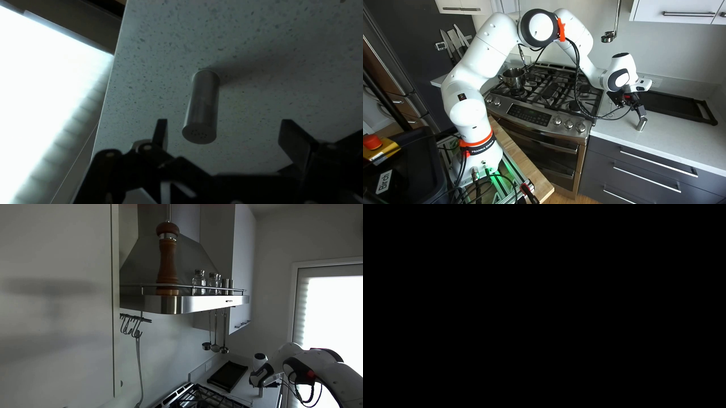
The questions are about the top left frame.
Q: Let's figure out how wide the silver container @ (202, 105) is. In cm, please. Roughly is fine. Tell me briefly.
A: I'd put it at 3cm.
